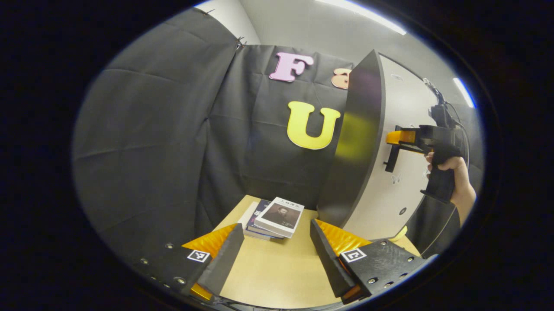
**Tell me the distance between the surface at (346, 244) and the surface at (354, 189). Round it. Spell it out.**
Thirty-seven centimetres

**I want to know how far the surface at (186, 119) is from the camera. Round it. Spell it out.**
Sixty-six centimetres

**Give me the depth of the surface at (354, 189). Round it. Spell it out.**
Thirty-nine centimetres

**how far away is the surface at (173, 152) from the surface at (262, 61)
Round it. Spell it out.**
Ninety-six centimetres

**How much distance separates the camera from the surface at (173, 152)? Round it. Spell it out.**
Sixty-one centimetres

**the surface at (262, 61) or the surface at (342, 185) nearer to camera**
The surface at (342, 185)

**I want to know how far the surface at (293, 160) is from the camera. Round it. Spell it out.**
Ninety-one centimetres

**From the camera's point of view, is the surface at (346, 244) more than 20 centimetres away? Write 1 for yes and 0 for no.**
0

